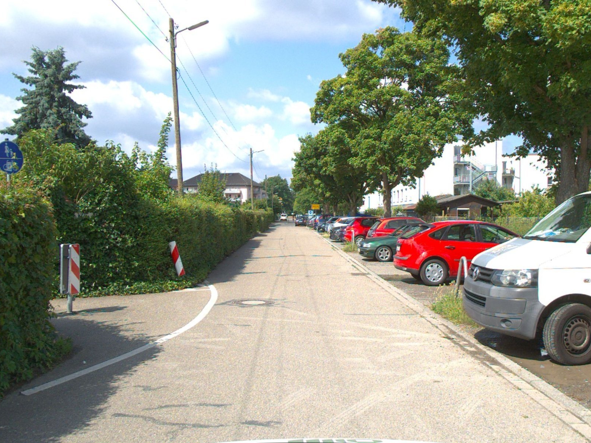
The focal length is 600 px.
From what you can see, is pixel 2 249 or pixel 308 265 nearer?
pixel 2 249

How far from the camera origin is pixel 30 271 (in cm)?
572

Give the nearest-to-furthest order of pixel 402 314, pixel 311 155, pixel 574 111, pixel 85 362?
pixel 85 362 < pixel 574 111 < pixel 402 314 < pixel 311 155

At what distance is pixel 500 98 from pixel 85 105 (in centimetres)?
4013

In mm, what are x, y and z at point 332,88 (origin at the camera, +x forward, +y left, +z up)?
(25873, -1597, 5523)

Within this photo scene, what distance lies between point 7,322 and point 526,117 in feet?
26.0

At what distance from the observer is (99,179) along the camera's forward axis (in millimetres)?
11599

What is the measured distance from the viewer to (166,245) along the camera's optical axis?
510 inches

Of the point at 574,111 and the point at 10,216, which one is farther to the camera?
the point at 574,111

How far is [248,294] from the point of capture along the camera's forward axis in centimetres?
1185

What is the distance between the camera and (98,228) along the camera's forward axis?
11664mm

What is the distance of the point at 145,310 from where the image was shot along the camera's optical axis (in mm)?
9763

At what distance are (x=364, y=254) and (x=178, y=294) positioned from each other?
35.5 feet

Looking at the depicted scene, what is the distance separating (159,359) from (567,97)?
6.39 metres

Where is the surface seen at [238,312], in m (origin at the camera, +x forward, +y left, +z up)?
(9.71, 0.92, -1.40)

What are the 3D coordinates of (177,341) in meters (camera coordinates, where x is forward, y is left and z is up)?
(7.42, 1.46, -1.42)

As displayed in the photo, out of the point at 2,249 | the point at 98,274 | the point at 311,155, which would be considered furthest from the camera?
the point at 311,155

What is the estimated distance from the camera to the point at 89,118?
148ft

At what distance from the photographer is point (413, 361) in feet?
21.4

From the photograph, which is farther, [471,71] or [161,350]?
[471,71]

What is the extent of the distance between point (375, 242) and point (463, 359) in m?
14.7

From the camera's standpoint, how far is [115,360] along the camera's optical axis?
252 inches

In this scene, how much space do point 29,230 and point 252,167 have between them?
51.6m
